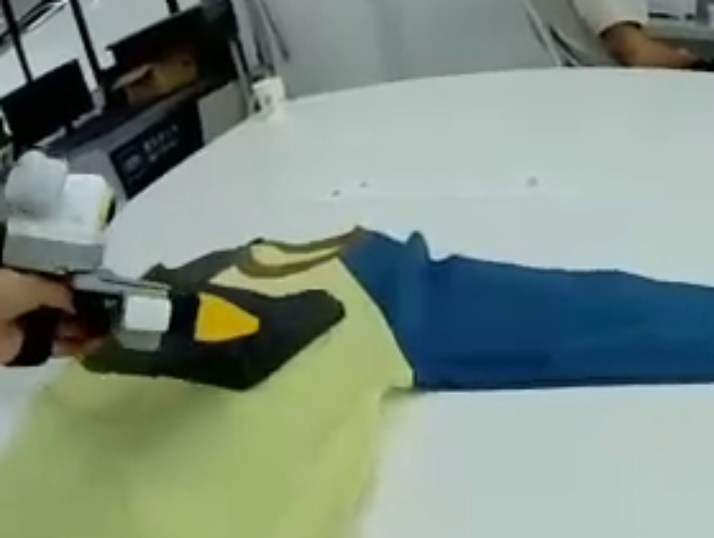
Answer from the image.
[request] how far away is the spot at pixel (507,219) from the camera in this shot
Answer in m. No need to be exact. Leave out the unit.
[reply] 0.49
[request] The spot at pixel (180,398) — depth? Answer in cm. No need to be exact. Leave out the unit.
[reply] 38
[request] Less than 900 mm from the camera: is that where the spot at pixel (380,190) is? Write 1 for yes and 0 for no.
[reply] 1
